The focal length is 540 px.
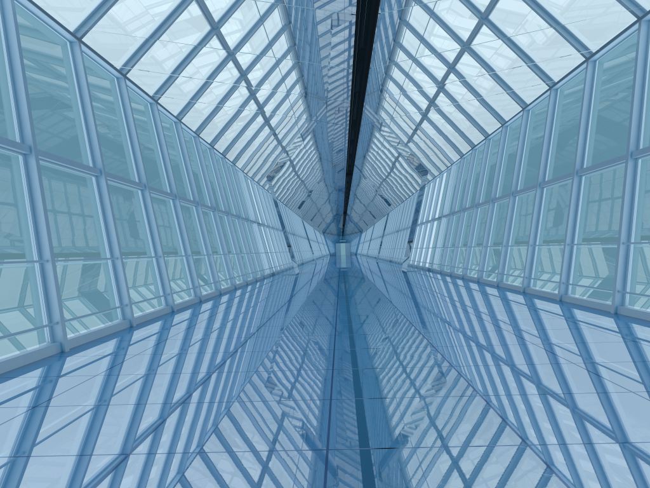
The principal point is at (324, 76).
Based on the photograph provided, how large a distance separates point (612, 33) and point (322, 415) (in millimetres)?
8403

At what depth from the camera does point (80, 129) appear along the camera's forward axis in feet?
113

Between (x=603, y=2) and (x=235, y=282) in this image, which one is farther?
(x=235, y=282)

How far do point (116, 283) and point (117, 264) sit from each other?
0.87 feet

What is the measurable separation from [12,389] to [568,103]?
1377 inches

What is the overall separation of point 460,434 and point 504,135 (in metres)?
14.4

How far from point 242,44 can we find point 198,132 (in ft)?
28.9

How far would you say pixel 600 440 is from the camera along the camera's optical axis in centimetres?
274

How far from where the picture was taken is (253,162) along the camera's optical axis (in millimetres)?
20621

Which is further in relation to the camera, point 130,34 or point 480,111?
point 480,111

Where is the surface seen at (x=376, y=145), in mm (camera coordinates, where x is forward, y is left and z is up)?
(14781, -1423, -1891)

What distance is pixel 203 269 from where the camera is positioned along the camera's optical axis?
80.5 ft

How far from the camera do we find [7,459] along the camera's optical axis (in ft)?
8.93

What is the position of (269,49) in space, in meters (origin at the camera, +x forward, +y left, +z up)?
(7.94, 0.82, 0.39)

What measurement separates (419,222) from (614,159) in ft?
52.5

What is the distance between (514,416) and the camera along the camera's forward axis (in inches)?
124

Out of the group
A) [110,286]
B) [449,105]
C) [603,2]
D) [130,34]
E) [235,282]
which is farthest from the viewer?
[110,286]

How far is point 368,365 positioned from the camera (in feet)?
15.4

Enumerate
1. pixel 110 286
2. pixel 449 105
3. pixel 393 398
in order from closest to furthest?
pixel 393 398
pixel 449 105
pixel 110 286

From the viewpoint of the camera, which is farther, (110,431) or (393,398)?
(393,398)

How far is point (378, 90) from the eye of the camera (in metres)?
9.45

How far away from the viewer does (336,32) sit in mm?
6867

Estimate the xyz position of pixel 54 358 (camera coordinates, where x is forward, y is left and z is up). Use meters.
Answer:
(5.41, 2.72, -2.84)
